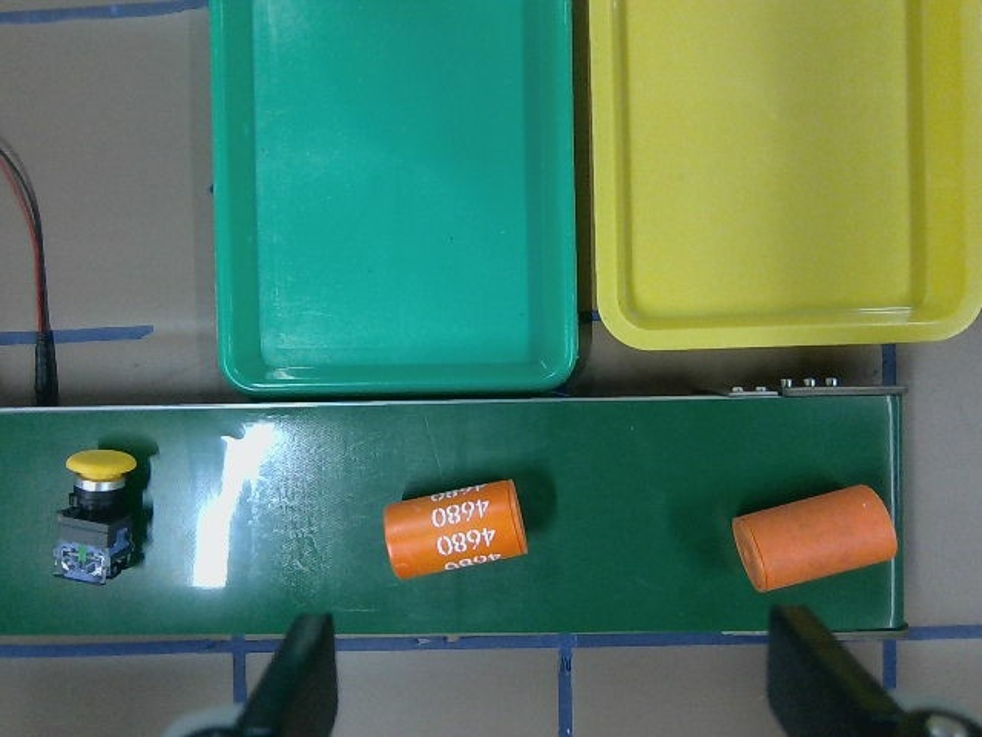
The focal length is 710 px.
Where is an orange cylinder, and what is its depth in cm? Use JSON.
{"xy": [803, 541], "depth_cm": 43.2}
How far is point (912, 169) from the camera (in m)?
0.505
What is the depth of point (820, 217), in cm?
50.9
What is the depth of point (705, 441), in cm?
45.2
